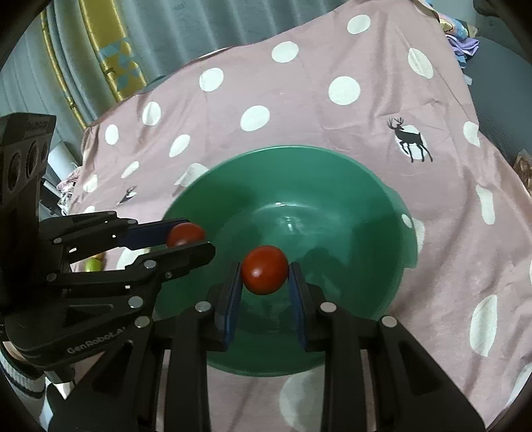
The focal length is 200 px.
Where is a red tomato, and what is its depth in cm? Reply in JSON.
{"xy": [265, 267], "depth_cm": 11.0}
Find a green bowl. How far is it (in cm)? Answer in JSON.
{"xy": [313, 203], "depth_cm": 22.8}
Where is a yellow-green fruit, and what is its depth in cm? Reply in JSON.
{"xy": [95, 264], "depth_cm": 26.1}
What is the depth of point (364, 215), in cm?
17.5
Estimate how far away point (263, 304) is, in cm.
18.4
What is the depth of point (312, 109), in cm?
36.4
